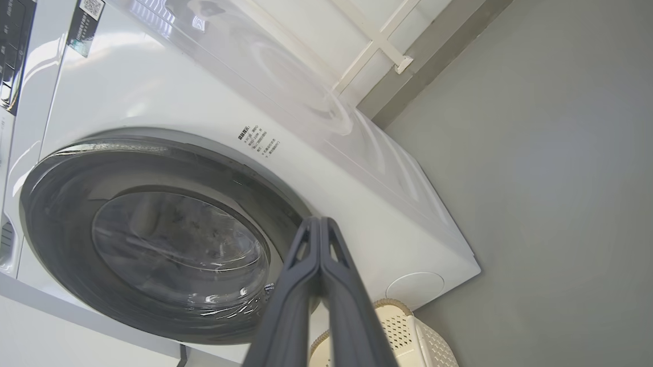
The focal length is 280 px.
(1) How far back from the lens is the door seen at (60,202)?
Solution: Somewhere near 34.1cm.
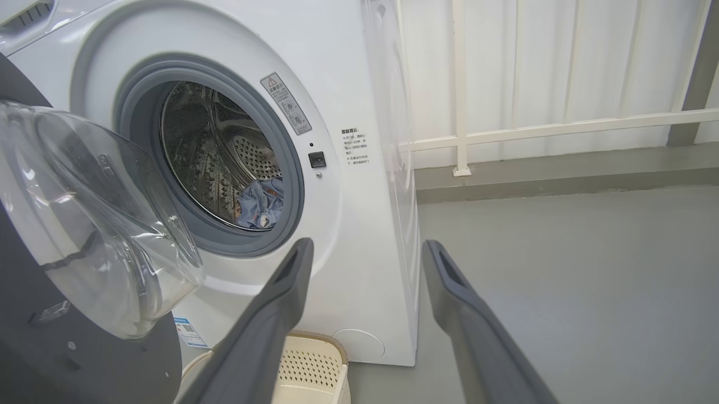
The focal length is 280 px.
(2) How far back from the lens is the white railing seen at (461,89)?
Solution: Somewhere near 98.4cm.
